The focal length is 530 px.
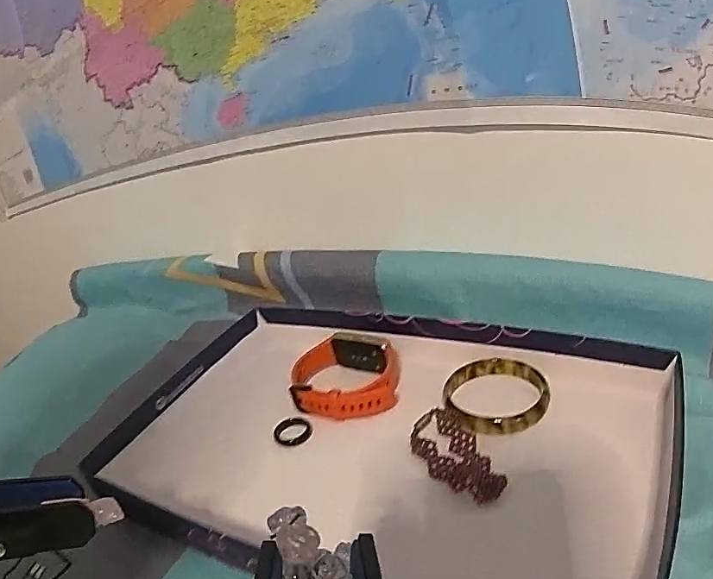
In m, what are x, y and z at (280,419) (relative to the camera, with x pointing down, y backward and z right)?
(0.079, -0.313, -0.047)

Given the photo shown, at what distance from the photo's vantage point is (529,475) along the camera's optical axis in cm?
23.6

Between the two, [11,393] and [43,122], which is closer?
[11,393]

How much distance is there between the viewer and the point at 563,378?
292 mm

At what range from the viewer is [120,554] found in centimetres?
23.5

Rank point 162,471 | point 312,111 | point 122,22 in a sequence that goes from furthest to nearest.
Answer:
point 122,22 → point 312,111 → point 162,471

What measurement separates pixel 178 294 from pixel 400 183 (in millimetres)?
270

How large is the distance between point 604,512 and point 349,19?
34.9cm

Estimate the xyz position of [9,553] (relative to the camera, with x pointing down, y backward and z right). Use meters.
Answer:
(0.083, -0.135, -0.119)

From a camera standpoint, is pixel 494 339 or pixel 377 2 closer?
pixel 494 339

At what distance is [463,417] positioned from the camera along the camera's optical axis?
0.889ft

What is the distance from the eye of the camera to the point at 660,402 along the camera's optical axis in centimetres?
26.2

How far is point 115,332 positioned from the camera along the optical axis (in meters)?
0.514

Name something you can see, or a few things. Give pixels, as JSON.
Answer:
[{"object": "dark red chain", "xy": [458, 464]}, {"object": "tortoiseshell bangle", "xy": [497, 399]}, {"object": "orange watch", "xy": [349, 387]}, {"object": "black ring", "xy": [290, 431]}]

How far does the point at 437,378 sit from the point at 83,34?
0.491m

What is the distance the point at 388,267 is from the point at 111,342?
287mm

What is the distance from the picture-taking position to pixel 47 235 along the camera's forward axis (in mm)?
664

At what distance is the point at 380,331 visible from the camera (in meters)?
0.352
